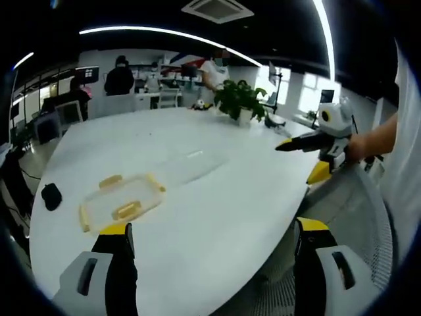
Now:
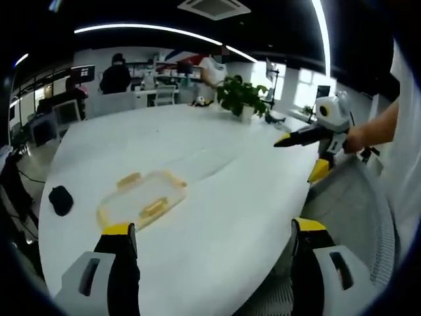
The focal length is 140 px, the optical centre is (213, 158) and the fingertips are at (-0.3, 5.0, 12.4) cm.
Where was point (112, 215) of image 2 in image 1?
[92, 213]
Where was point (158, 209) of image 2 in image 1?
[130, 212]
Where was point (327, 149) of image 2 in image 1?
[328, 152]
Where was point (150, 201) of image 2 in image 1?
[124, 204]
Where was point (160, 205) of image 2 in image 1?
[132, 208]
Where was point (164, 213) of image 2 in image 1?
[138, 216]
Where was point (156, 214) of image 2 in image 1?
[129, 216]
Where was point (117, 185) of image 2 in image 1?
[99, 186]
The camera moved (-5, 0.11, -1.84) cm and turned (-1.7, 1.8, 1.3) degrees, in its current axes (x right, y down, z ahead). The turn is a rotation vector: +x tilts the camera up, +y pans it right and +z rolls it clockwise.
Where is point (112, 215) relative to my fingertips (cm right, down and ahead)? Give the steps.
Match in image 1: (92, 213)
Lens distortion: too large to triangulate
Depth by eye ≈ 19.5 cm
Right of the camera ≈ -19.2 cm
Down from the camera ≈ 10.7 cm
From the fingertips = (right, down, depth) - fingertips = (-19.2, 10.7, 19.5) - (-0.3, 5.0, 12.4) = (-18.9, 5.7, 7.1) cm
Between the fingers? no
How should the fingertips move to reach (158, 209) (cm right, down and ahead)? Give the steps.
Match in image 1: (130, 212)
Lens distortion: too large to triangulate
Depth by eye ≈ 21.8 cm
Right of the camera ≈ -9.7 cm
Down from the camera ≈ 8.9 cm
From the fingertips = (right, down, depth) - fingertips = (-9.7, 8.9, 21.8) - (-0.3, 5.0, 12.4) = (-9.4, 3.9, 9.4) cm
Between the fingers? no
